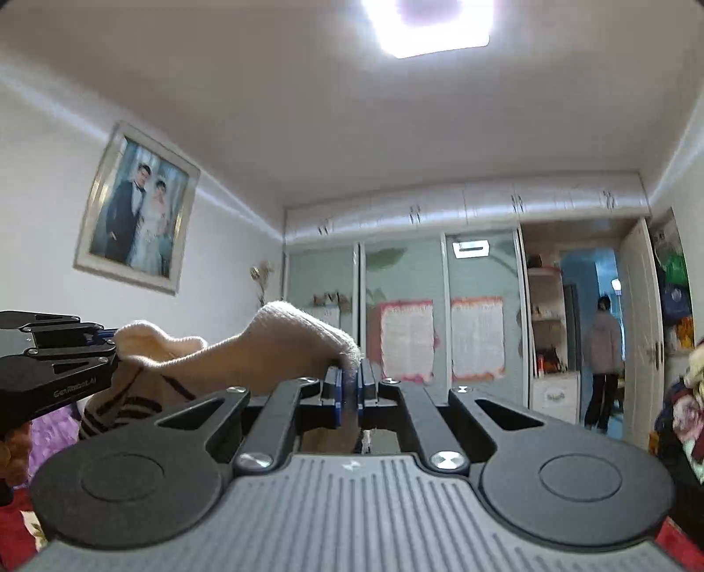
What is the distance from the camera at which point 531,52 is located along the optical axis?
1.309 meters

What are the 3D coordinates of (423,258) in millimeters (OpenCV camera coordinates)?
(580, -231, 2649)

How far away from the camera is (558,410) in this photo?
1.988m

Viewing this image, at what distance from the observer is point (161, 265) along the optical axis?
1.810 meters

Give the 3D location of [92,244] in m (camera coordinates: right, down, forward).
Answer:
(-1.399, -0.226, 1.343)

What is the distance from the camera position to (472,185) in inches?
101.43

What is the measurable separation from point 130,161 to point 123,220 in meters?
0.381

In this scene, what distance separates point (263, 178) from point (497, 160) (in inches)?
78.57

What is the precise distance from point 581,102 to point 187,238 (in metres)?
2.862

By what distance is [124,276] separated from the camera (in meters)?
1.550

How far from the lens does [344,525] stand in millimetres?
40

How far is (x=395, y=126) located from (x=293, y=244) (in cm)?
151.6

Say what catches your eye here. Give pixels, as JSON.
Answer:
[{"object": "garment", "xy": [281, 343]}, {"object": "pale jacket", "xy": [603, 339]}]

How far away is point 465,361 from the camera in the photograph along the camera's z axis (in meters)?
2.374

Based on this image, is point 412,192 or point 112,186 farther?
point 412,192

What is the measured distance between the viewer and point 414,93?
1.797 meters

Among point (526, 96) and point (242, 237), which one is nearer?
point (526, 96)
